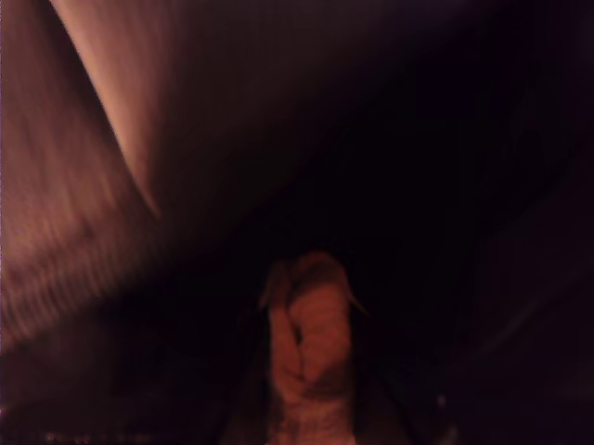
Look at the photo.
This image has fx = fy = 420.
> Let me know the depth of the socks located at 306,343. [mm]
approximately 109 mm
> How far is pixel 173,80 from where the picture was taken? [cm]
approximately 12.4 cm
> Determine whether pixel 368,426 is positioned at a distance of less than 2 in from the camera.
nope
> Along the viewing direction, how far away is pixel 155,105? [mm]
approximately 126 mm
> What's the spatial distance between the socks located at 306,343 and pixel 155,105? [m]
approximately 0.082 m
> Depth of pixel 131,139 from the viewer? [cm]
approximately 12.9 cm
